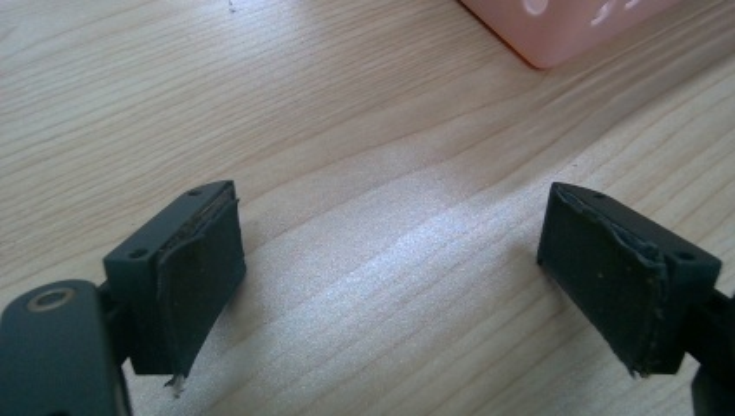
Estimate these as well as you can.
range to the spot at (491, 266): 107 millimetres
the spot at (269, 113) depth value: 125 millimetres
straight-line distance the spot at (392, 21) to the spot at (491, 266): 100 millimetres
more distant: the spot at (182, 302) or the spot at (14, 156): The spot at (14, 156)
distance between the spot at (182, 302) and the spot at (269, 113): 75 millimetres
sensor-to-spot at (444, 75) distance: 135 millimetres
the spot at (200, 375) camera distance: 93 millimetres
